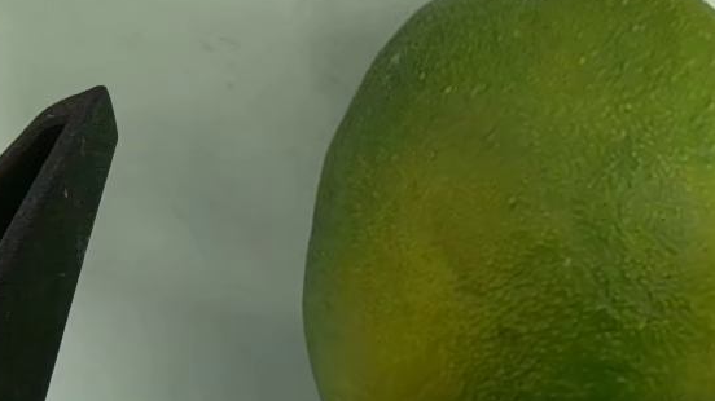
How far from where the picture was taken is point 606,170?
8.4 centimetres

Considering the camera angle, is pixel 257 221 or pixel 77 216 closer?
pixel 77 216

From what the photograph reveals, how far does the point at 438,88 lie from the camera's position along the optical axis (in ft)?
0.302

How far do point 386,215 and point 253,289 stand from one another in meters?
0.067

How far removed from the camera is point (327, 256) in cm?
10.1

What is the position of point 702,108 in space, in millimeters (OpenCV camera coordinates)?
(35, -9, 85)

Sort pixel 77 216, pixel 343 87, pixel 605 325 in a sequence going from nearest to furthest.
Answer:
pixel 605 325
pixel 77 216
pixel 343 87

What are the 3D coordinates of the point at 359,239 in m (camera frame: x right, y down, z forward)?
(0.000, 0.004, 0.095)

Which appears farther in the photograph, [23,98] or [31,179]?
[23,98]

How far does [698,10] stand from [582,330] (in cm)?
3.8

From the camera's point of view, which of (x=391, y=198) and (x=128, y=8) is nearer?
(x=391, y=198)

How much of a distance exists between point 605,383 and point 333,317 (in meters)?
0.031

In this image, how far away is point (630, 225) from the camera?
0.083m

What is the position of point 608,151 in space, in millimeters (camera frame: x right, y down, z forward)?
(25, -5, 84)

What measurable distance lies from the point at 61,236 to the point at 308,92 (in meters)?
0.058

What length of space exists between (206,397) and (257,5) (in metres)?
0.073

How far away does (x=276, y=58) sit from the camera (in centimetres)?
14.6

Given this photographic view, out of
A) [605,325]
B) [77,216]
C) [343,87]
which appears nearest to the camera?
[605,325]

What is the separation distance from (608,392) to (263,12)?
89 millimetres

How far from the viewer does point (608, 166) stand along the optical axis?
3.29 inches

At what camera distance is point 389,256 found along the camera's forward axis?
0.092 meters

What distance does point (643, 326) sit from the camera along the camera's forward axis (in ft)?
0.276

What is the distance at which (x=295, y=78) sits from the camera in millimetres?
146
